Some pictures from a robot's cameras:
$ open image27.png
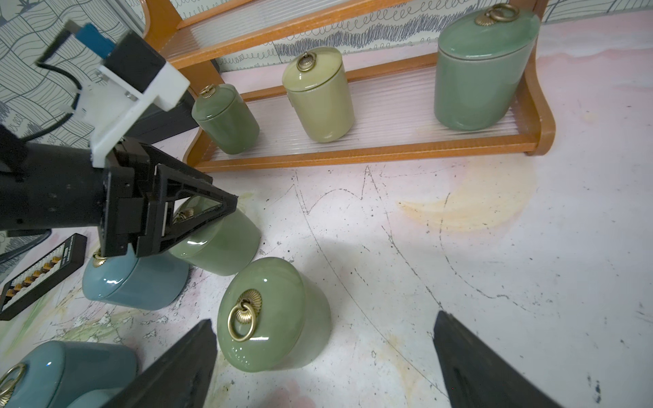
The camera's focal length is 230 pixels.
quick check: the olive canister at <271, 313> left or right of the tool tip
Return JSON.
{"answer": "left"}
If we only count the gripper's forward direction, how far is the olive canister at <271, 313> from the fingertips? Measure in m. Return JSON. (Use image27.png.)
{"answer_m": 0.046}
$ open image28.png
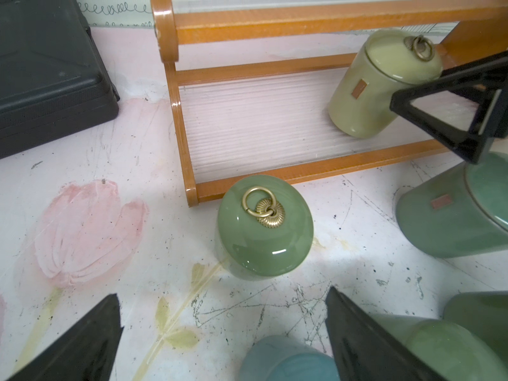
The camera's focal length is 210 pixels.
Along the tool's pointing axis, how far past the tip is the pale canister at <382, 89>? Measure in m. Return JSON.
{"answer_m": 0.177}
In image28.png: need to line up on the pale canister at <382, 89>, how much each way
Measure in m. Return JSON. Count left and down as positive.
{"left_m": -0.164, "down_m": -0.071}
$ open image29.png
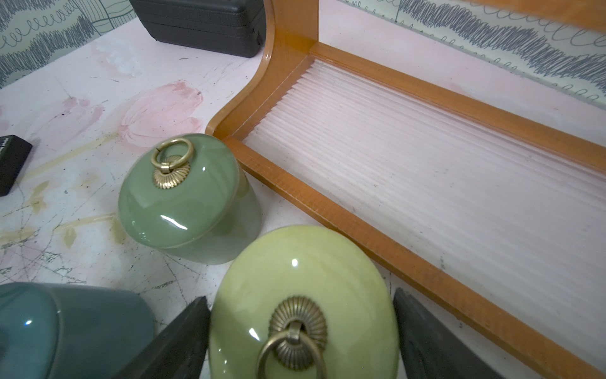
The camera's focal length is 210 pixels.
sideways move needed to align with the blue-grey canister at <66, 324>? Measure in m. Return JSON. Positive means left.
{"left_m": 0.119}
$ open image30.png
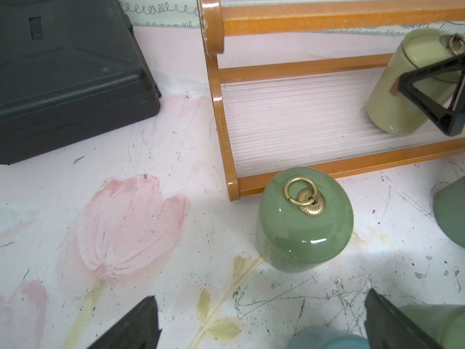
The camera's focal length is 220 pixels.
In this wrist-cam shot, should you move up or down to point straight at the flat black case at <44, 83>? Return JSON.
{"answer": "up"}
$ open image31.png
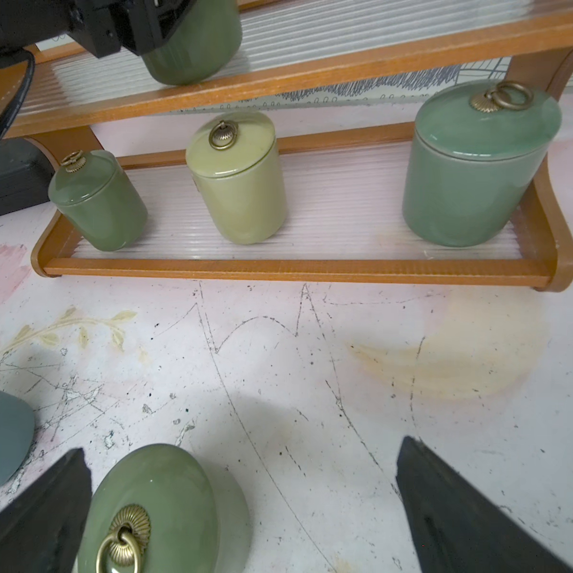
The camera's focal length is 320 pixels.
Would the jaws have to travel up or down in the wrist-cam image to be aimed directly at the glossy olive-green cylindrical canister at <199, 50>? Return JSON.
{"answer": "up"}
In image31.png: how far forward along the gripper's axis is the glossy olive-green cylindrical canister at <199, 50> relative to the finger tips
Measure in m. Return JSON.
{"answer_m": 0.188}
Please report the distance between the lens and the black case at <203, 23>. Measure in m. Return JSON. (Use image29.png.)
{"answer_m": 0.281}
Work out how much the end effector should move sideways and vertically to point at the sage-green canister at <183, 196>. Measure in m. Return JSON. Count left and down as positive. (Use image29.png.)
{"left_m": 0.066, "down_m": -0.029}
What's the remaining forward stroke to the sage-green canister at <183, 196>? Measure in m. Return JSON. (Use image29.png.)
{"answer_m": 0.041}
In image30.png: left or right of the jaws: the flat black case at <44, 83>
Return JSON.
{"answer": "left"}
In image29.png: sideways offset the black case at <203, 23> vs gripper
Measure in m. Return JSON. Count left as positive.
{"left_m": 0.131}
